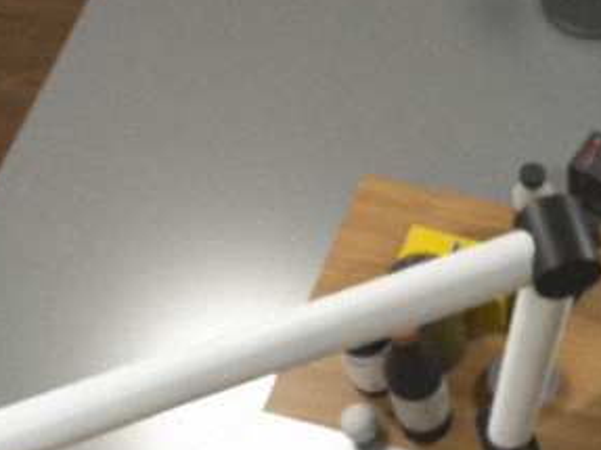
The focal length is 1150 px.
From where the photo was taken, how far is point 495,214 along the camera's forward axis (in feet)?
4.717

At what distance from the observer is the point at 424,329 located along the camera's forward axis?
1232 millimetres

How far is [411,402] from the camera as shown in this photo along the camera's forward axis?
1.193m

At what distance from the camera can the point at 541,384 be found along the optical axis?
3.287 ft

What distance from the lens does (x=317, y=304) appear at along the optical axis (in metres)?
0.878

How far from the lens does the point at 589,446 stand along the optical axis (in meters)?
1.243

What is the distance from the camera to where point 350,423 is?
4.180ft

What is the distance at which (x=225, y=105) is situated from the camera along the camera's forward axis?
5.315ft
